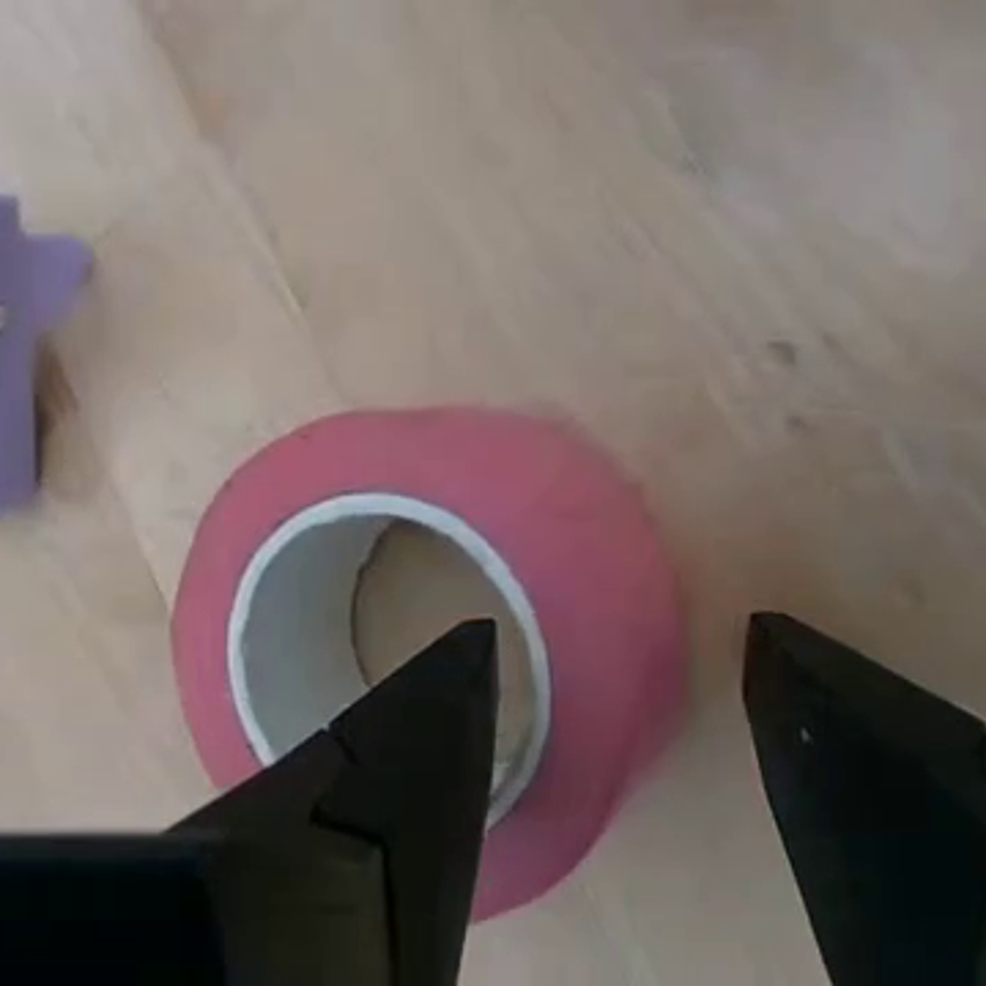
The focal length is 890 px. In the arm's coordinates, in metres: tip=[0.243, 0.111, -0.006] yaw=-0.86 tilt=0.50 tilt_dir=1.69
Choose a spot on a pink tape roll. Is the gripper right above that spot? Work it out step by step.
Pink tape roll: at (609, 617)
Going straight down, the gripper lands at: (621, 651)
Gap right in the picture ≈ 0.002 m
Gap up in the picture ≈ 0.006 m
Picture right, in the arm's axes = (cos(yaw), sin(yaw)) = (cos(-0.86), sin(-0.86)) = (0.652, -0.758)
Picture up, in the arm's axes = (-sin(yaw), cos(yaw)) = (0.758, 0.652)
Move = gap right × picture right + gap up × picture up = 0.002 × (0.652, -0.758) + 0.006 × (0.758, 0.652) = (0.006, 0.002) m
New position = tip + move = (0.243, 0.111) + (0.006, 0.002) = (0.249, 0.113) m
Distance to move = √(0.006² + 0.002²) = 0.006 m
Lined up (within 0.02 m)? 0.006 < 0.02, so yes
